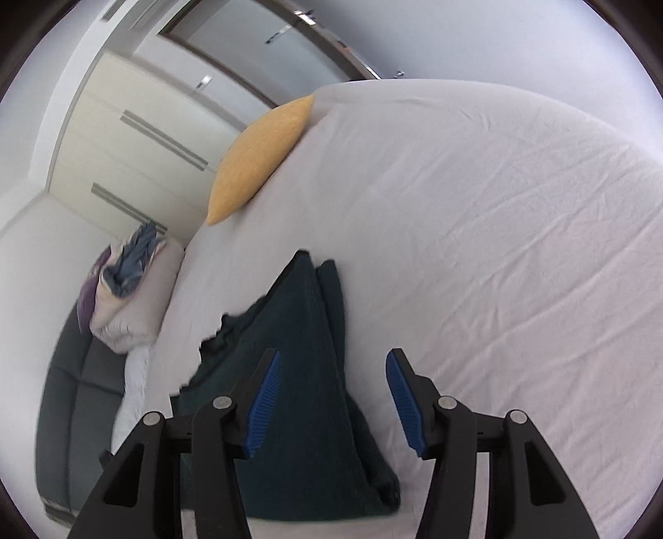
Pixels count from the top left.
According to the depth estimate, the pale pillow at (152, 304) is 108.2 cm from the camera.
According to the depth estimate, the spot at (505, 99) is 16.6 cm from the camera.
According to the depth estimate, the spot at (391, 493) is 11.5 cm from the camera.
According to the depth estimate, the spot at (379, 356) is 17.7 cm from the camera.
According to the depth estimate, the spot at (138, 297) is 103.6 cm from the camera.
